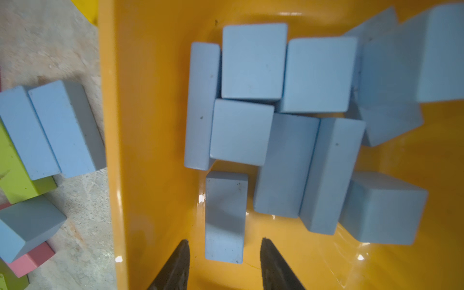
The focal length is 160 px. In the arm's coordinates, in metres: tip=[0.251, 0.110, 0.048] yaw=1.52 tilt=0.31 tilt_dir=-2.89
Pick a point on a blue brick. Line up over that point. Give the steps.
Blue brick: pixel (225, 215)
Going straight down, the gripper lands at: (229, 227)
Gap right in the picture ≈ -0.002 m
Gap up in the picture ≈ 0.008 m
Picture right, in the arm's axes = (cos(yaw), sin(yaw)) = (cos(1.52), sin(1.52)) = (0.051, 0.999)
Picture up, in the arm's axes = (-sin(yaw), cos(yaw)) = (-0.999, 0.051)
Move = gap right × picture right + gap up × picture up = -0.002 × (0.051, 0.999) + 0.008 × (-0.999, 0.051) = (-0.008, -0.002) m
New position = tip + move = (0.251, 0.110) + (-0.008, -0.002) = (0.243, 0.108) m
Length of the move = √((-0.008)² + (-0.002)²) = 0.008 m
Lined up before the move (within 0.02 m)? 0.008 < 0.02, so yes
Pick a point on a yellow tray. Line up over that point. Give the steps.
Yellow tray: pixel (155, 126)
Going straight down, the gripper lands at: (229, 227)
Gap right in the picture ≈ -0.032 m
Gap up in the picture ≈ 0.063 m
Picture right, in the arm's axes = (cos(yaw), sin(yaw)) = (cos(1.52), sin(1.52)) = (0.051, 0.999)
Picture up, in the arm's axes = (-sin(yaw), cos(yaw)) = (-0.999, 0.051)
Move = gap right × picture right + gap up × picture up = -0.032 × (0.051, 0.999) + 0.063 × (-0.999, 0.051) = (-0.065, -0.029) m
New position = tip + move = (0.251, 0.110) + (-0.065, -0.029) = (0.186, 0.081) m
Length of the move = √((-0.065)² + (-0.029)²) = 0.071 m
Lined up before the move (within 0.02 m)? 0.071 ≥ 0.02, so no
